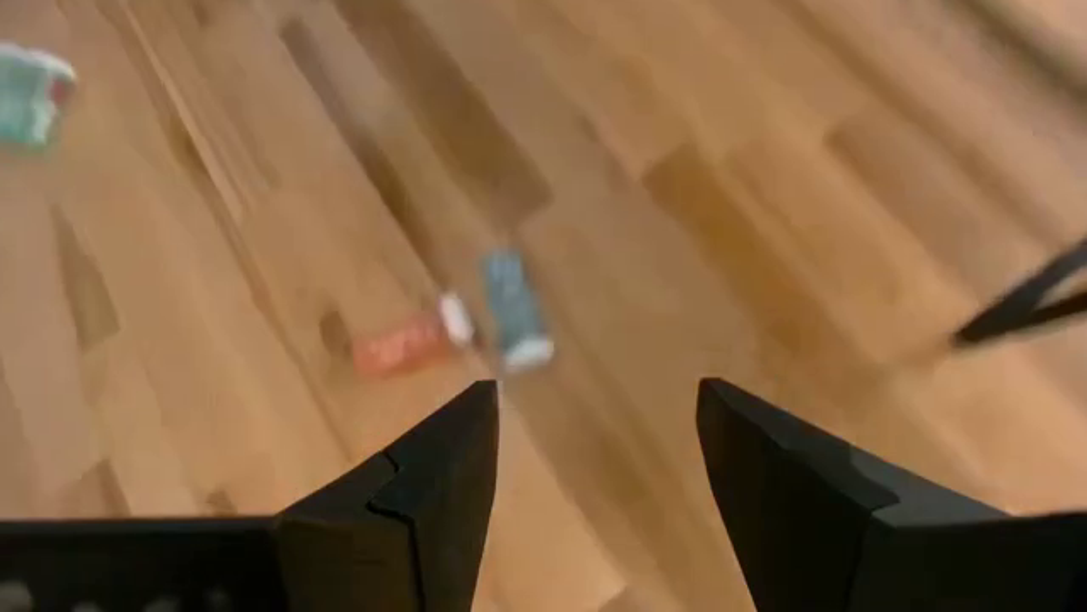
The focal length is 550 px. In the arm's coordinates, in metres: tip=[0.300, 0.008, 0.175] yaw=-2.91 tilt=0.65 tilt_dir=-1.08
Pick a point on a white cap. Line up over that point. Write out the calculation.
White cap: pixel (450, 305)
Where the gripper would land: (642, 434)
Offset right in the image ≈ -0.101 m
Offset up in the image ≈ 0.068 m
Image right, in the arm's axes = (cos(yaw), sin(yaw)) = (cos(-2.91), sin(-2.91)) = (-0.973, -0.230)
Image up, in the arm's axes = (-sin(yaw), cos(yaw)) = (0.230, -0.973)
Move = offset right * image right + offset up * image up = -0.101 * (-0.973, -0.230) + 0.068 * (0.230, -0.973) = (0.114, -0.043) m
Target = tip + move = (0.300, 0.008) + (0.114, -0.043) = (0.414, -0.035) m
Distance to move = sqrt(0.114^2 + (-0.043)^2) = 0.122 m
Lined up to begin with (within 0.02 m)? 0.122 >= 0.02, so no
